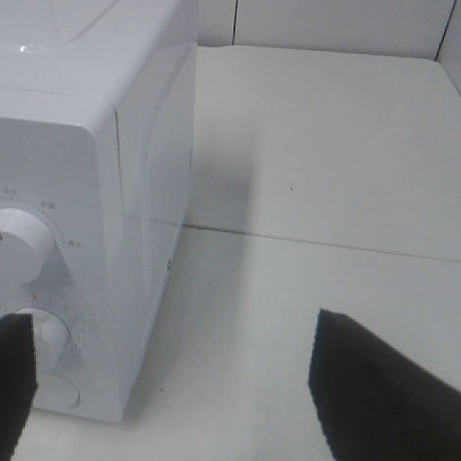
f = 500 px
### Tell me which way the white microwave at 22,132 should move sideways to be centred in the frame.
Right

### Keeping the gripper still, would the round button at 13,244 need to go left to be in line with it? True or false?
False

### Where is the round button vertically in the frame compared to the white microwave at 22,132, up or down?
Down

